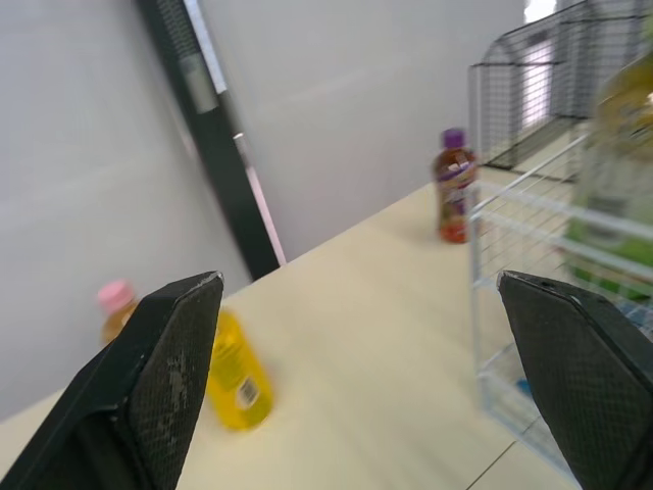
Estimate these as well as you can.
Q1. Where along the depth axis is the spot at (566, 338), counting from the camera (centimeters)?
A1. 7.6

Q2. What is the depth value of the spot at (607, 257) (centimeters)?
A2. 20.4

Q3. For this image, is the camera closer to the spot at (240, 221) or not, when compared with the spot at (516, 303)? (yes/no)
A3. no

